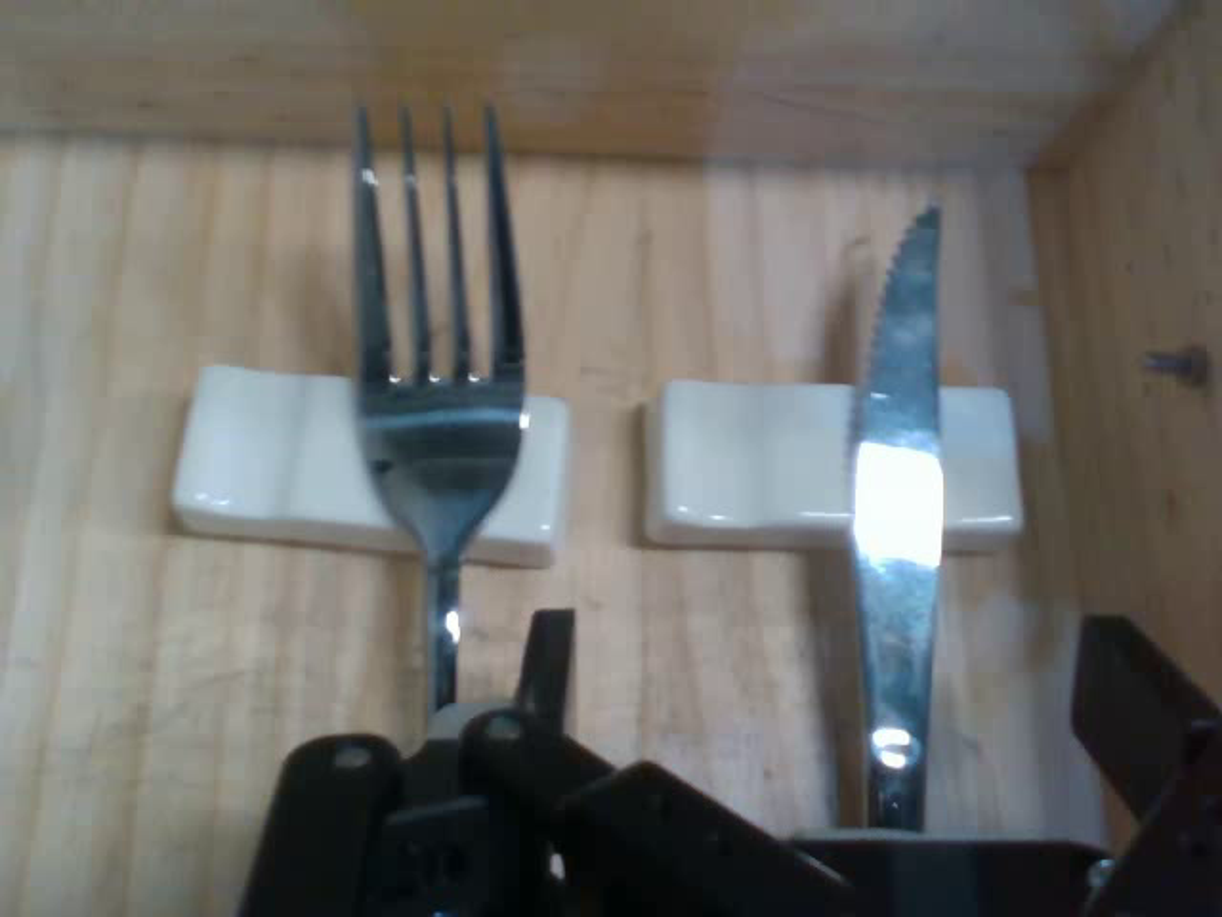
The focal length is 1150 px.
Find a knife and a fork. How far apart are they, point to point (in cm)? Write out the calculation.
Knife: at (898, 499), depth ≈ 22.9 cm
Fork: at (440, 383), depth ≈ 22.4 cm
Difference across the image ≈ 9.3 cm
Depth difference = 22.9 - 22.4 = 0.5 cm
Total distance = sqrt(difference across the image^2 + depth difference^2) = sqrt(9.3^2 + 0.5^2) = 9.3 cm
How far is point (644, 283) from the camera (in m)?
0.260
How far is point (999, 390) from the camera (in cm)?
24.1
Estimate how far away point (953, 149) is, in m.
0.263
